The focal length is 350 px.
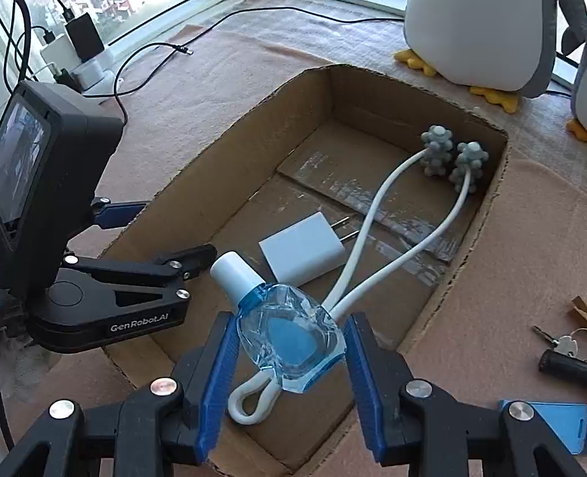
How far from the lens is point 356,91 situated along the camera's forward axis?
26.8cm

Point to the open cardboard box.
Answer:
(480, 210)

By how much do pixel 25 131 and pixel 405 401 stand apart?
16.7cm

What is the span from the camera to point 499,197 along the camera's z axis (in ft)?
0.812

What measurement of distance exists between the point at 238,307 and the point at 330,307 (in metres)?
0.082

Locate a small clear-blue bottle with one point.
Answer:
(288,341)

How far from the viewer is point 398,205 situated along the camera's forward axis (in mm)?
246

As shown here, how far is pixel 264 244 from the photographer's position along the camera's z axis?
0.224 meters

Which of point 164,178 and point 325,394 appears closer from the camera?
point 325,394

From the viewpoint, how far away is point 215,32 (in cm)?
45.1

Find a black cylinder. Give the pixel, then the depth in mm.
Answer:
[570, 367], 161 mm

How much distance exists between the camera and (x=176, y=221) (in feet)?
0.751

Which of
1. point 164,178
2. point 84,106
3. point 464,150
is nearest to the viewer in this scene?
point 84,106

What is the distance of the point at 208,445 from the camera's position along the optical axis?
6.8 centimetres

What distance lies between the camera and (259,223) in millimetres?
260

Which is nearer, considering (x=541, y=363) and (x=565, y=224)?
(x=541, y=363)

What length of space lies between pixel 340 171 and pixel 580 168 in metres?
0.246

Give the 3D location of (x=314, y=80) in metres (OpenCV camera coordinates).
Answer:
(0.017, -0.131, 0.268)

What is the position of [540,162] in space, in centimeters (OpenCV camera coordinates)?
(23.1, -7.0, 26.1)

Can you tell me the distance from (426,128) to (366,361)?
0.214 m

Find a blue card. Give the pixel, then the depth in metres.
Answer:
(557, 421), 0.153 metres
